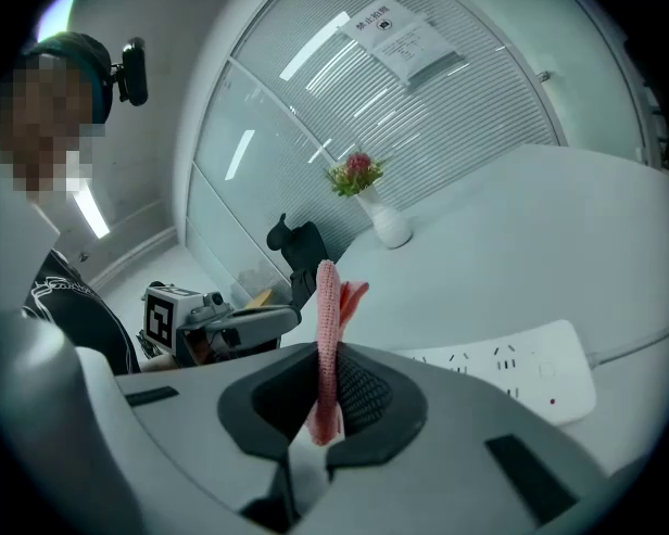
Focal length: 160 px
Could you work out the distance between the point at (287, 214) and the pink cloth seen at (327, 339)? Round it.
A straight line from the point at (287, 214) to the pink cloth seen at (327, 339) would be 51 inches long.
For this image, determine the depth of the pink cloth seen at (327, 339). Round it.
The pink cloth seen at (327, 339) appears at a camera distance of 4 inches.
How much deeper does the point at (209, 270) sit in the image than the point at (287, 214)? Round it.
Along the depth axis, the point at (209, 270) lies beyond the point at (287, 214) by 59 inches.
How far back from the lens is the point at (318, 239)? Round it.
As far as I can tell, the point at (318, 239) is 40 inches from the camera.
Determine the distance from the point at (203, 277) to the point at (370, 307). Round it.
The point at (203, 277) and the point at (370, 307) are 153 inches apart.
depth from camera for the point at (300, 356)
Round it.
The camera is separated from the point at (300, 356) by 4 inches.
